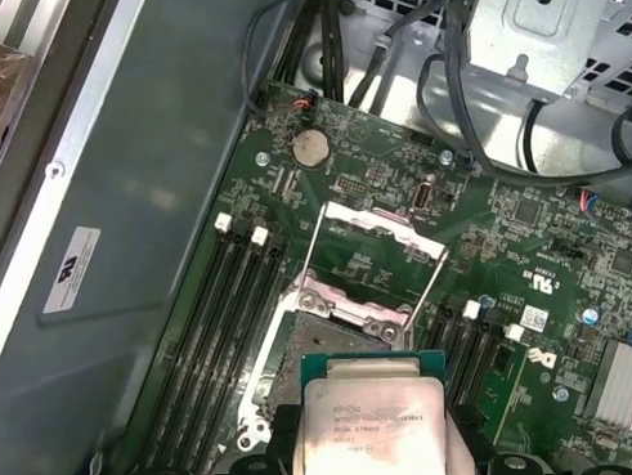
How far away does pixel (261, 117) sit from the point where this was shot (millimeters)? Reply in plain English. From the lens, pixel (261, 117) is about 279 millimeters away.
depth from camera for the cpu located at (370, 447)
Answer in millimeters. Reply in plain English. In camera coordinates, the cpu located at (370, 447) has a depth of 156 millimeters.
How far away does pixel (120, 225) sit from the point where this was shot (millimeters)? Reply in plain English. The estimated depth of pixel (120, 225) from the camera is 197 millimeters.
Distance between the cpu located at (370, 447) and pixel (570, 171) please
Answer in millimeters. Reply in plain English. The segment joining the cpu located at (370, 447) and pixel (570, 171) has a length of 209 millimeters.
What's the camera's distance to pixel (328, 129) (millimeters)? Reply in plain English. From the viewpoint of this photo, pixel (328, 129) is 282 millimeters away.
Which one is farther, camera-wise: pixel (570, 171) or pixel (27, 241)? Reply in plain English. Between pixel (570, 171) and pixel (27, 241), the more distant from the lens is pixel (570, 171).
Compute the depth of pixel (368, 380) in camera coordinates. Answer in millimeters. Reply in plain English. The scene depth at pixel (368, 380) is 158 millimeters.
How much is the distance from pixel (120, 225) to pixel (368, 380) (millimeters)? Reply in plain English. The Euclidean distance from pixel (120, 225) to pixel (368, 380) measures 109 millimeters.
